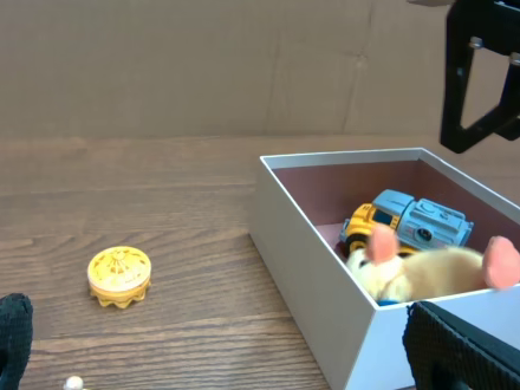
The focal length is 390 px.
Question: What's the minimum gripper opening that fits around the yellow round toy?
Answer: 4.9 cm

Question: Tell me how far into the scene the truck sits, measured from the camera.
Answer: 33.1 cm

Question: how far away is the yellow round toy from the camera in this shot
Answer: 31.8 cm

